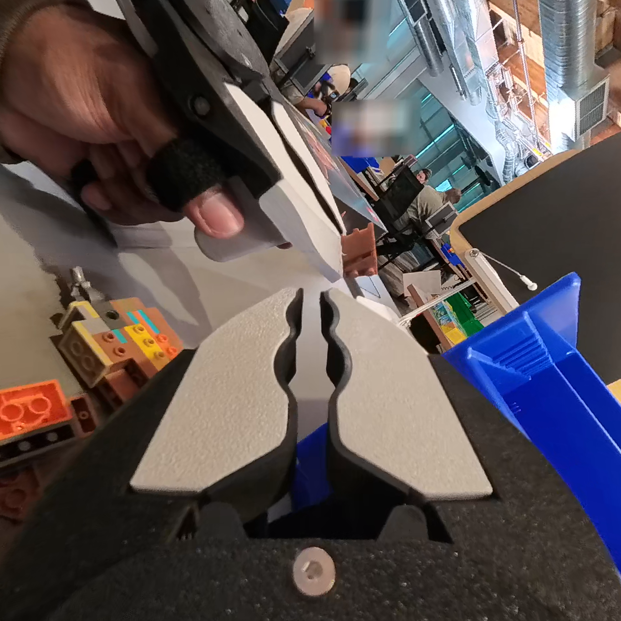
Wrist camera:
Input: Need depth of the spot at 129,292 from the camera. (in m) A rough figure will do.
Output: approx. 0.21 meters
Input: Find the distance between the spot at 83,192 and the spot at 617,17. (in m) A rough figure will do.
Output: approx. 5.60 meters
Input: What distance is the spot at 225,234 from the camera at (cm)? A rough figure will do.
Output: approx. 16 centimeters
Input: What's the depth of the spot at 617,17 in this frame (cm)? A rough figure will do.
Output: approx. 372 centimeters
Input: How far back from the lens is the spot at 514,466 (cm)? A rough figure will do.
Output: approx. 7 centimeters
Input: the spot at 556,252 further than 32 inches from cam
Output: no
